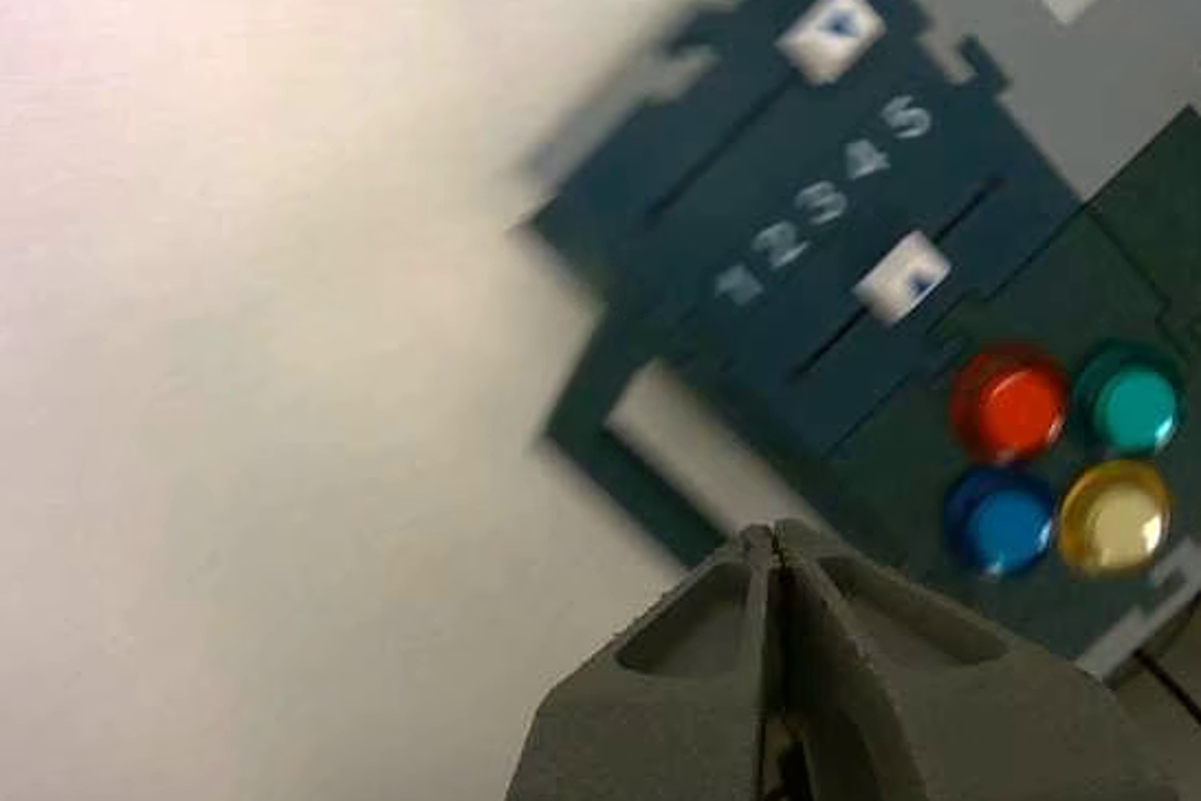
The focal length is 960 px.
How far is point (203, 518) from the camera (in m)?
0.335
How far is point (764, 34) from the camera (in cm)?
23.4
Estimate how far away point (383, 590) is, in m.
0.348
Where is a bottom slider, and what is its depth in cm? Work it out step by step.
Pixel: (900, 271)
Opposite edges: (870, 311), (935, 246)
Size in pixels = √((935 - 870)² + (311 - 246)²) = 92 px
Real size ≈ 2.4 cm
Distance = focal length · real size / size in pixels = 960 · 2.4 / 92 = 25.0 cm
